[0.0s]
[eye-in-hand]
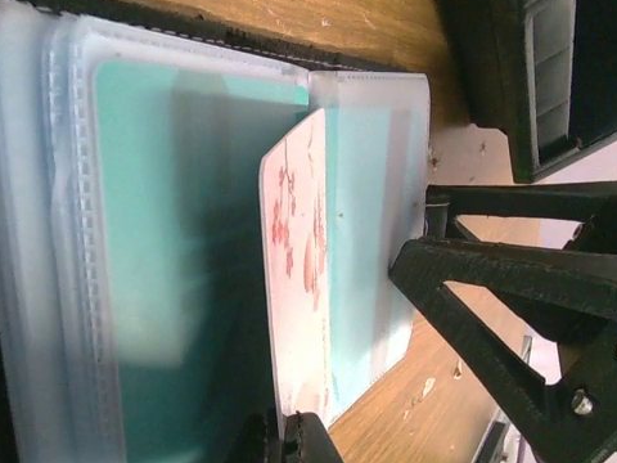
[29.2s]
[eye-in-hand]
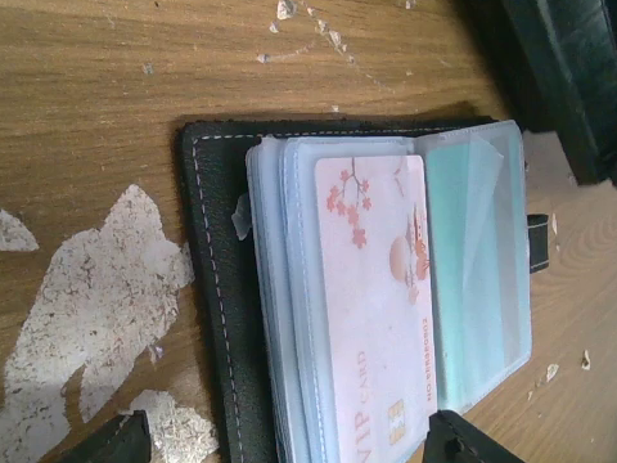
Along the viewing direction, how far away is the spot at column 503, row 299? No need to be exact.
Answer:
around 186 millimeters
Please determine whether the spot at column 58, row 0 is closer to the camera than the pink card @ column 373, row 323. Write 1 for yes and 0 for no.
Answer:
1
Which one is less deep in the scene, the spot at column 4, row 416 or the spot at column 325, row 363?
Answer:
the spot at column 4, row 416
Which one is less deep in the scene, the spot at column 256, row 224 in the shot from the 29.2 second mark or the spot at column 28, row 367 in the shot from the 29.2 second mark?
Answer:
the spot at column 28, row 367 in the shot from the 29.2 second mark
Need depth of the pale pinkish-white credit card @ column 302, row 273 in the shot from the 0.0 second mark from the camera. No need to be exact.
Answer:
around 97 millimeters
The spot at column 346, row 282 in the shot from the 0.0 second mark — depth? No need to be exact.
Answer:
around 132 millimeters
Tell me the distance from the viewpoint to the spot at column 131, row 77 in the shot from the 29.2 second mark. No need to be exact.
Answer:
around 96 millimeters
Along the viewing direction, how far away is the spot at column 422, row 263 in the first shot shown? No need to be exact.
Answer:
around 151 millimeters
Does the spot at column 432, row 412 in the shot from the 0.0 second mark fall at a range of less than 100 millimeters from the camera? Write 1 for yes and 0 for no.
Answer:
0
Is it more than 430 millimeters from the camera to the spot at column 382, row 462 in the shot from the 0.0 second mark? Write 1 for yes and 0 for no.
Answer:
0
